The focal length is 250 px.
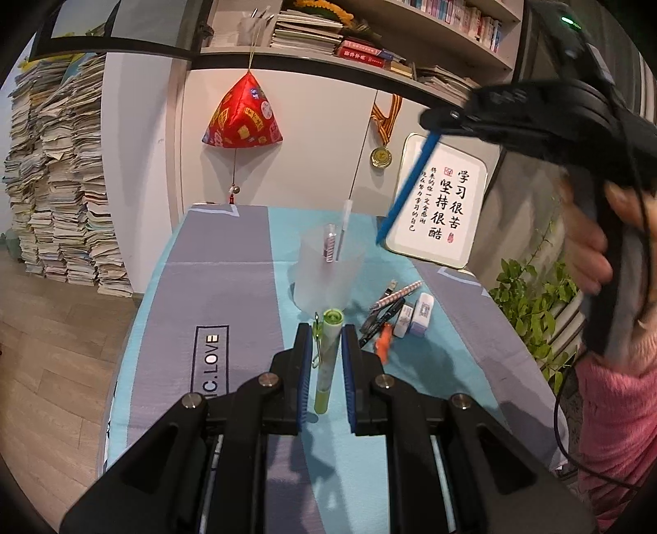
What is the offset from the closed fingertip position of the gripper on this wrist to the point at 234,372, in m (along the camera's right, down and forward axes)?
(-0.096, 0.071, 0.095)

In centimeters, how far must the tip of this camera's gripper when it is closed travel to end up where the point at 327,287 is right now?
14.5

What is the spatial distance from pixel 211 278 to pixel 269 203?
18.06 inches

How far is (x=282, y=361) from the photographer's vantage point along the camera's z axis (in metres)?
0.090

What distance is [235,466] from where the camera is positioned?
0.042 metres

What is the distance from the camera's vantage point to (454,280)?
446 millimetres

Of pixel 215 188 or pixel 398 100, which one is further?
pixel 215 188

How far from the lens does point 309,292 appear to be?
0.950 ft

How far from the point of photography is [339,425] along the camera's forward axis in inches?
8.08

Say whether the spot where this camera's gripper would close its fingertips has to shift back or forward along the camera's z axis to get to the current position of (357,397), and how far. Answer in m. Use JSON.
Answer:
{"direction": "back", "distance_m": 0.057}

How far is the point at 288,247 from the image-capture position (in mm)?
416

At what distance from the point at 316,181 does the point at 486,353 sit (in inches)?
24.35

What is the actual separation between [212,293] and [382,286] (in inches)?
9.80

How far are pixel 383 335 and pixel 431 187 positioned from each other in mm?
310

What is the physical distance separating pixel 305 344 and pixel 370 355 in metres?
0.027

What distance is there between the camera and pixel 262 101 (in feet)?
1.546

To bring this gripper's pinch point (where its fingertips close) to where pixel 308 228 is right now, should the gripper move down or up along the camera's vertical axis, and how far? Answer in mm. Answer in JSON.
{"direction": "up", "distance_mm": 112}

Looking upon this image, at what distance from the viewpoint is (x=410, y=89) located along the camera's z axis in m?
0.579

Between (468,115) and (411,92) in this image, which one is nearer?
(468,115)

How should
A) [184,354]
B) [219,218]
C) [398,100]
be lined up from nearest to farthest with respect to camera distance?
[184,354] → [219,218] → [398,100]

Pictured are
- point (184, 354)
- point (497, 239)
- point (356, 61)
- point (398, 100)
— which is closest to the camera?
point (184, 354)

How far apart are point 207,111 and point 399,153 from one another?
0.563 m

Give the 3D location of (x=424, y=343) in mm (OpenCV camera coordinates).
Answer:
(127, 101, 310)

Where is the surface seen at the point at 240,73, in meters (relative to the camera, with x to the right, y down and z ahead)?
(-0.226, -0.493, 0.466)

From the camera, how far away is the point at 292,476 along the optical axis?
15.6cm

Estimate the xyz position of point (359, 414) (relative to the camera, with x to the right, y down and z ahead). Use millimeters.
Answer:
(9, 46, 69)

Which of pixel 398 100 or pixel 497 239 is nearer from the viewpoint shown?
pixel 398 100
